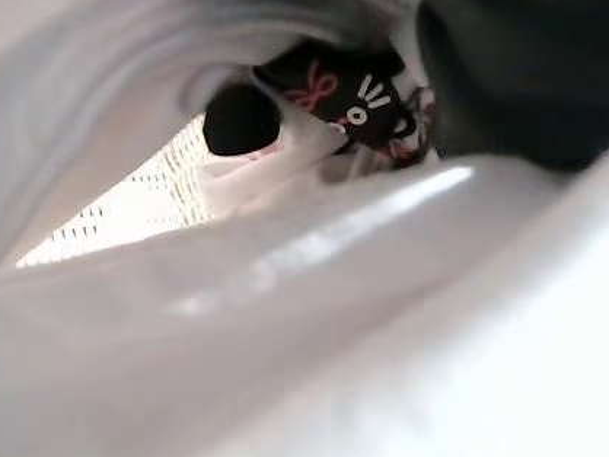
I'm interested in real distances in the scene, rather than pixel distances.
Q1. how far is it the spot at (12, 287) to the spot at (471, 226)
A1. Roughly 11 cm in a straight line.

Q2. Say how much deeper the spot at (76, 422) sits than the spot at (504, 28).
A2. The spot at (76, 422) is 4 cm farther back.

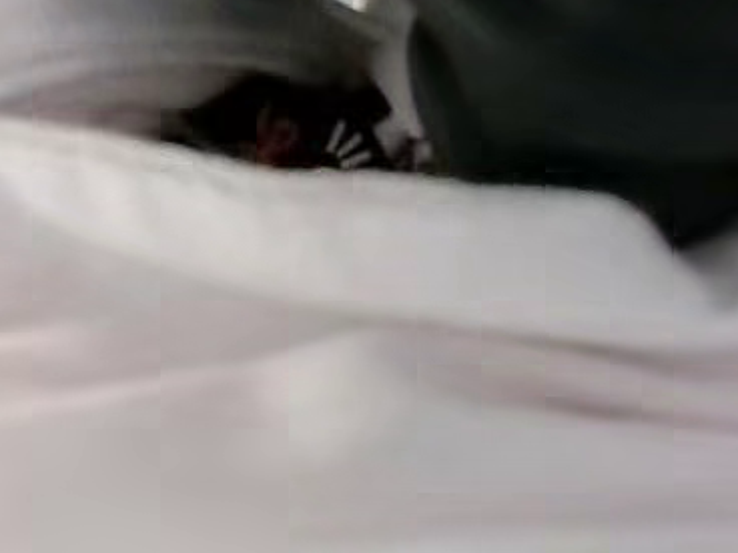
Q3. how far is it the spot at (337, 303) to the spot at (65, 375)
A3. Roughly 4 cm in a straight line.

